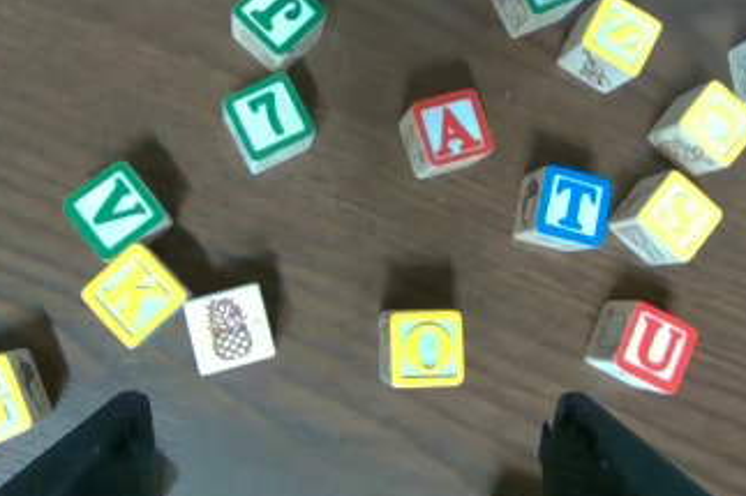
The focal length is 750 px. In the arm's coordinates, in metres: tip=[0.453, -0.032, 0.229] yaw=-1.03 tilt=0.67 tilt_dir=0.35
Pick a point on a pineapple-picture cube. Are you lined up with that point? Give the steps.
Pineapple-picture cube: pixel (225, 317)
Spot straight below the gripper: (264, 358)
Offset right in the image ~ -0.015 m
Offset up in the image ~ 0.015 m
Image right, in the arm's axes = (cos(yaw), sin(yaw)) = (cos(-1.03), sin(-1.03)) = (0.515, -0.857)
Image up, in the arm's axes = (-sin(yaw), cos(yaw)) = (0.857, 0.515)
Move = offset right * image right + offset up * image up = -0.015 * (0.515, -0.857) + 0.015 * (0.857, 0.515) = (0.005, 0.021) m
New position = tip + move = (0.453, -0.032) + (0.005, 0.021) = (0.458, -0.011) m
Length of the move = sqrt(0.005**2 + 0.021**2) = 0.022 m
Lined up (within 0.02 m)? 0.022 >= 0.02, so no
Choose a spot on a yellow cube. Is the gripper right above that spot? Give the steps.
Yellow cube: pixel (137, 294)
Spot straight below the gripper: (264, 358)
Offset right in the image ~ -0.050 m
Offset up in the image ~ 0.024 m
Image right, in the arm's axes = (cos(yaw), sin(yaw)) = (cos(-1.03), sin(-1.03)) = (0.515, -0.857)
Image up, in the arm's axes = (-sin(yaw), cos(yaw)) = (0.857, 0.515)
Move = offset right * image right + offset up * image up = -0.050 * (0.515, -0.857) + 0.024 * (0.857, 0.515) = (-0.005, 0.055) m
New position = tip + move = (0.453, -0.032) + (-0.005, 0.055) = (0.448, 0.023) m
Length of the move = sqrt((-0.005)**2 + 0.055**2) = 0.055 m
Lined up (within 0.02 m)? 0.055 >= 0.02, so no
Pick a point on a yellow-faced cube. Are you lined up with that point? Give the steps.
Yellow-faced cube: pixel (705, 128)
Spot straight below the gripper: (264, 358)
Offset right in the image ~ 0.193 m
Offset up in the image ~ 0.101 m
Image right, in the arm's axes = (cos(yaw), sin(yaw)) = (cos(-1.03), sin(-1.03)) = (0.515, -0.857)
Image up, in the arm's axes = (-sin(yaw), cos(yaw)) = (0.857, 0.515)
Move = offset right * image right + offset up * image up = 0.193 * (0.515, -0.857) + 0.101 * (0.857, 0.515) = (0.186, -0.113) m
New position = tip + move = (0.453, -0.032) + (0.186, -0.113) = (0.639, -0.145) m
Length of the move = sqrt(0.186**2 + (-0.113)**2) = 0.218 m
Lined up (within 0.02 m)? 0.218 >= 0.02, so no
